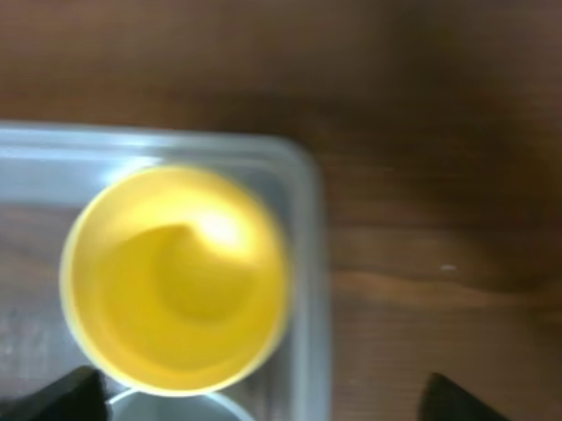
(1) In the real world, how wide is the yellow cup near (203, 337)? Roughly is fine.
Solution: about 8 cm
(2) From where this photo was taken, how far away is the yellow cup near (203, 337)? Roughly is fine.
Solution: about 17 cm
